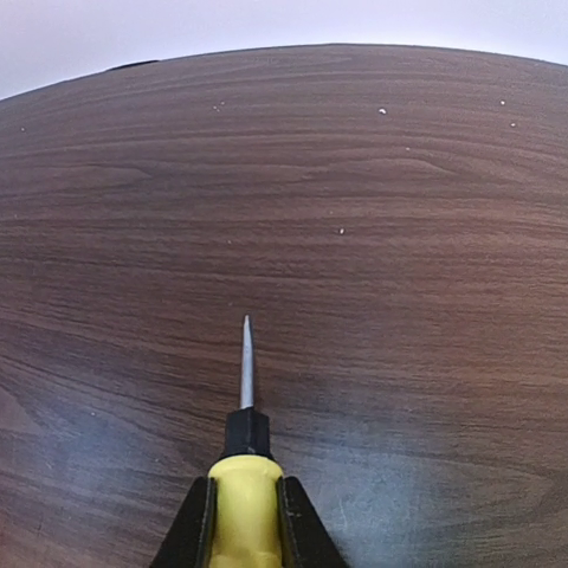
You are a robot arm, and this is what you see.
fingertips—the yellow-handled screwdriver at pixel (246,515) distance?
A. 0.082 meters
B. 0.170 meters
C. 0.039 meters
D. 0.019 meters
D. 0.019 meters
